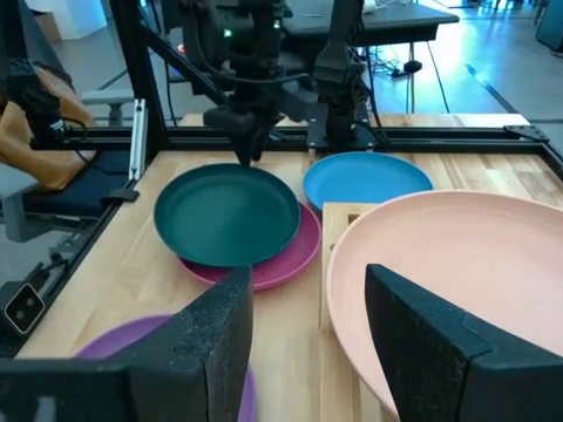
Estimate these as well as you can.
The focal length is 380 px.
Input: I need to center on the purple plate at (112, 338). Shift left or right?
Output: Left, as far as I can tell.
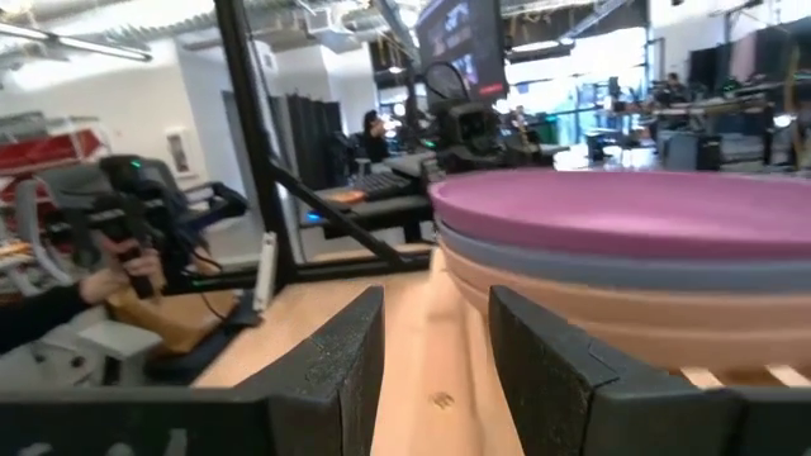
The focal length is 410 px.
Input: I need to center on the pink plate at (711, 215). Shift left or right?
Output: Right, as far as I can tell.
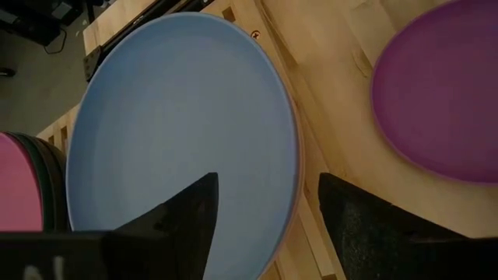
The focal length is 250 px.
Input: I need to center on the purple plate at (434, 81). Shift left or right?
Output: Right, as far as I can tell.
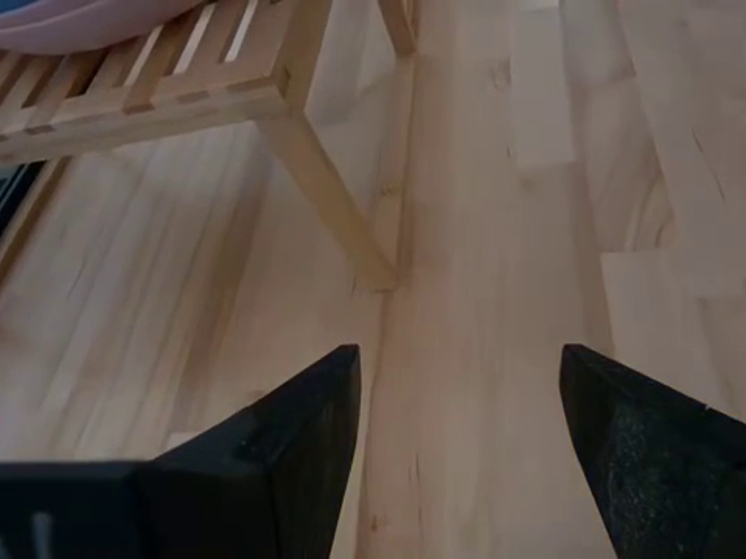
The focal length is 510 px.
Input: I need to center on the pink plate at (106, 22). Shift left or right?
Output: Left, as far as I can tell.
